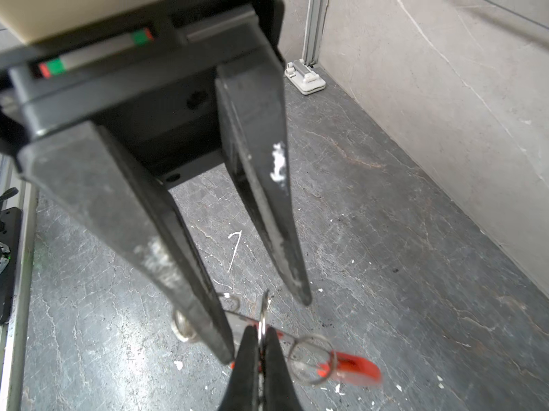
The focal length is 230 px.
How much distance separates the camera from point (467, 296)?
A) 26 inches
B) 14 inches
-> B
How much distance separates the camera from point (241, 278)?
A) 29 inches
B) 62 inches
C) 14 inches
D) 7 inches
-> C
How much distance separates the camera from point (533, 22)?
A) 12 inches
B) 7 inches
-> A
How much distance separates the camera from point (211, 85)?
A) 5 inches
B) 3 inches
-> B
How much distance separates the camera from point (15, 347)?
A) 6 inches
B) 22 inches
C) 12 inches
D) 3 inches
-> C
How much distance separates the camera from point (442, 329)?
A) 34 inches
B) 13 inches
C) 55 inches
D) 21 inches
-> B
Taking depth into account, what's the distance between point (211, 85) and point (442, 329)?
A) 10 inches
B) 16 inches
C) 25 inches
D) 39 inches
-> B
